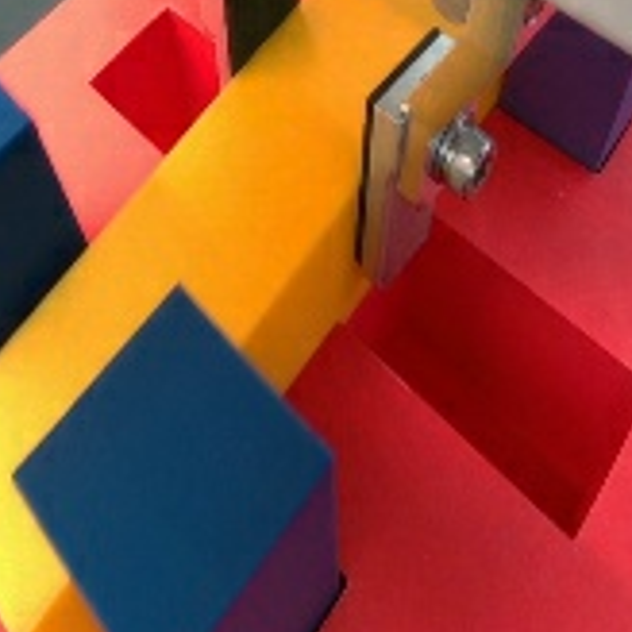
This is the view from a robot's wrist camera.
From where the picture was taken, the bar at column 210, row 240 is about 129 mm away.
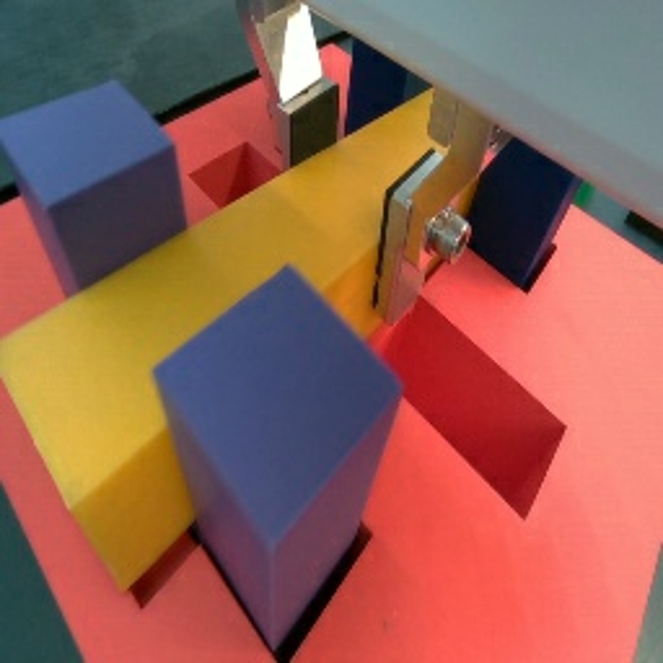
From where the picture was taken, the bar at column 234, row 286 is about 102 mm away.
